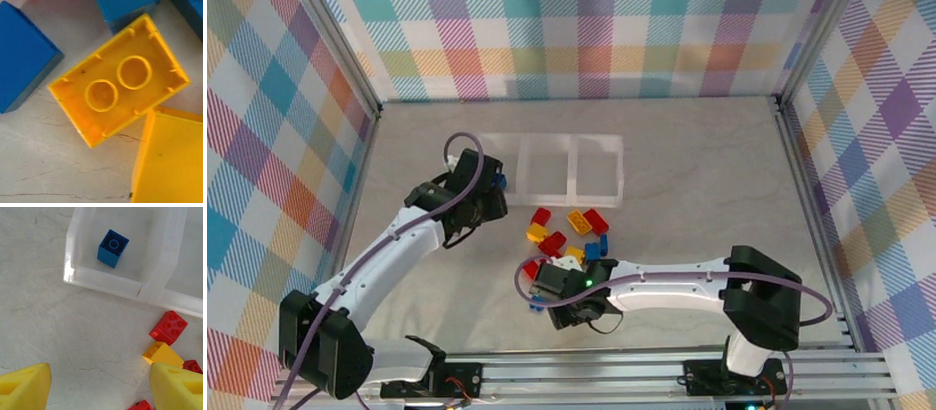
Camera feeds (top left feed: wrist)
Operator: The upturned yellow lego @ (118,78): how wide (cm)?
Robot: 3.1 centimetres
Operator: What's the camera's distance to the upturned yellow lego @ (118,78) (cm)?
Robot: 10.1 centimetres
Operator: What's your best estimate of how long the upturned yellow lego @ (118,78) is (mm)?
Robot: 47 millimetres
